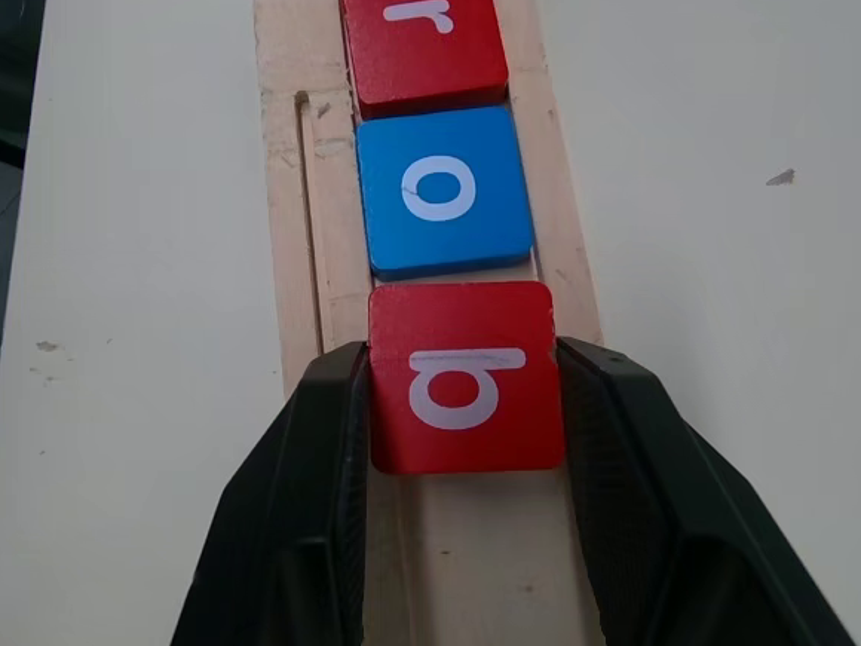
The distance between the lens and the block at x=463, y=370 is 0.094 meters.
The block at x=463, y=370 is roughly 0.030 meters across.
